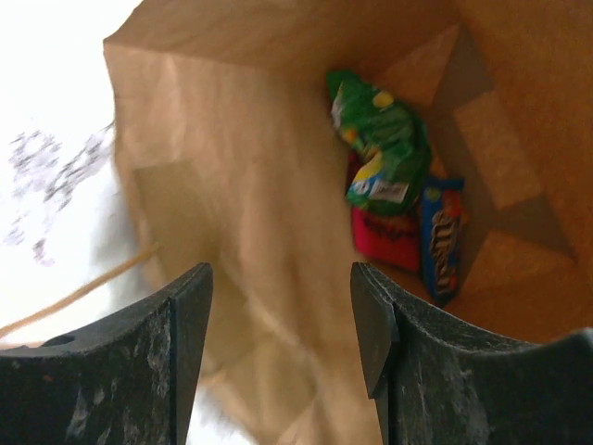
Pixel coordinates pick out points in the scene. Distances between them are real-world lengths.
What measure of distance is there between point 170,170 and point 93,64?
106 millimetres

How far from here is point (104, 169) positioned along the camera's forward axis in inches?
8.47

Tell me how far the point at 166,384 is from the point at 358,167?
0.273 m

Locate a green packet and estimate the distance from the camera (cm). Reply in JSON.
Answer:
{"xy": [384, 153], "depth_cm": 31.5}

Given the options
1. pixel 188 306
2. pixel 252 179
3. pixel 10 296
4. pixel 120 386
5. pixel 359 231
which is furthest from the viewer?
pixel 359 231

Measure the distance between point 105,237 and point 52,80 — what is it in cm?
9.9

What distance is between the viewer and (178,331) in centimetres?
10.3

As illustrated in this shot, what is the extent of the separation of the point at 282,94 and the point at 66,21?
14.6 centimetres

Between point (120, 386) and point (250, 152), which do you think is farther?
point (250, 152)

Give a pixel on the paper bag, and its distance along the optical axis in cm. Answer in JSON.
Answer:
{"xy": [233, 185], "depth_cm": 22.0}

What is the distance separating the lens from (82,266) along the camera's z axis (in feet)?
0.637

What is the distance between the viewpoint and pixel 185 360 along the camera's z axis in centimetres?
10.9

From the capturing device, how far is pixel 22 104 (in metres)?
0.199

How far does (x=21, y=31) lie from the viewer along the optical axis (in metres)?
0.210

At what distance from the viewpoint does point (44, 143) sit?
200 millimetres

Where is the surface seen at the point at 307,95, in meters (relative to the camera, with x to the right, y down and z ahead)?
(0.008, -0.110, 0.310)

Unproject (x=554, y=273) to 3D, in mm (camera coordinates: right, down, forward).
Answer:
(241, 46, 339)

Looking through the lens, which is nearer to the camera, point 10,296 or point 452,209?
point 10,296

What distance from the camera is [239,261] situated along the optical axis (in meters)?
0.206
